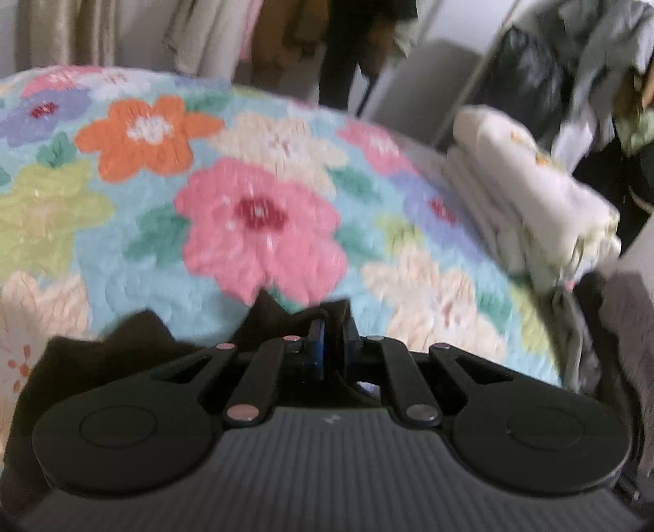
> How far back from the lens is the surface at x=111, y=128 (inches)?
About 10.4 in
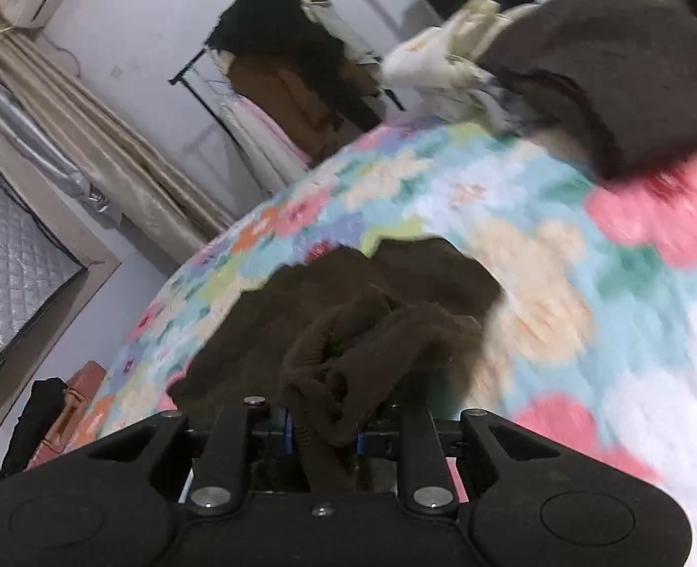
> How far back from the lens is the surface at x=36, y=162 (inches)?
About 44.2 in
